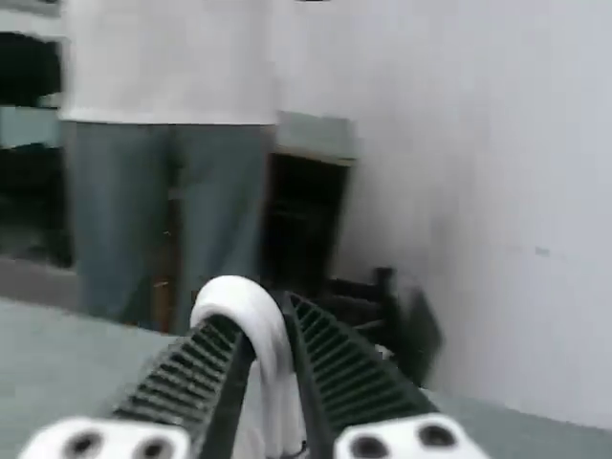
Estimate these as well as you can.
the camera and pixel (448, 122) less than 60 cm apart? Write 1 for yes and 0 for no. 0
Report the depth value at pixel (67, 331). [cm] 55.0 cm
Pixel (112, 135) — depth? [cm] 80.7 cm
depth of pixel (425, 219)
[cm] 148.3 cm
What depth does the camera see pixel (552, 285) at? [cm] 83.9 cm
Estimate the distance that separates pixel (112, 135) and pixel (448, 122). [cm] 98.4 cm
